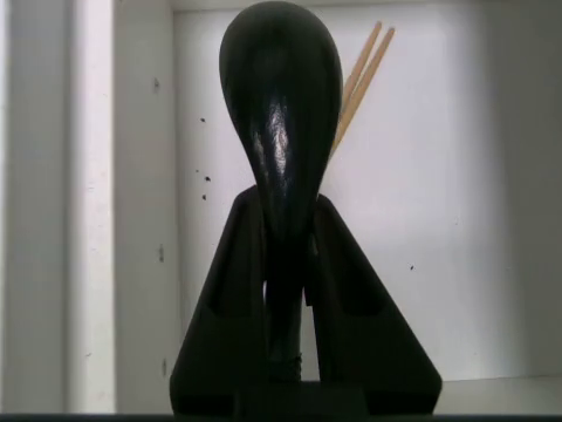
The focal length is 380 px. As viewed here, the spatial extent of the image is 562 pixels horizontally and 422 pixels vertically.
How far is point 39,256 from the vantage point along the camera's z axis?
12.5cm

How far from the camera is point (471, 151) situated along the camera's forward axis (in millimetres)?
274

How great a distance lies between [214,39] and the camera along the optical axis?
28.9 cm

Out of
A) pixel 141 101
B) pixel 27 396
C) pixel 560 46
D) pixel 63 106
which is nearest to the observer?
pixel 27 396

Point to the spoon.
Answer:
(279, 117)

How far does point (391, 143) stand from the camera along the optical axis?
0.277 metres

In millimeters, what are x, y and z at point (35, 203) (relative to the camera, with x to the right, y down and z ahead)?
(-85, -3, 125)

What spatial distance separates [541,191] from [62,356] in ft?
0.977

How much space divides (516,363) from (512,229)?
0.296ft

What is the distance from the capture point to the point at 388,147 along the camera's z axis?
0.906ft

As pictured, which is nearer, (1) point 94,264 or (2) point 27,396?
(2) point 27,396

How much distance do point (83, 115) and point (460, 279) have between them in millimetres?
250

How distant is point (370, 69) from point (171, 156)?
15.7cm

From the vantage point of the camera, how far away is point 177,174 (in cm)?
27.7

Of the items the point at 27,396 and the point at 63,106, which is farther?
the point at 63,106

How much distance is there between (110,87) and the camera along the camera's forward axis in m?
0.150

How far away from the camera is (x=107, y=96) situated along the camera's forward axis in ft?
0.486

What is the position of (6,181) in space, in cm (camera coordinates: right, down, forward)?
(-8.6, -0.9, 11.3)
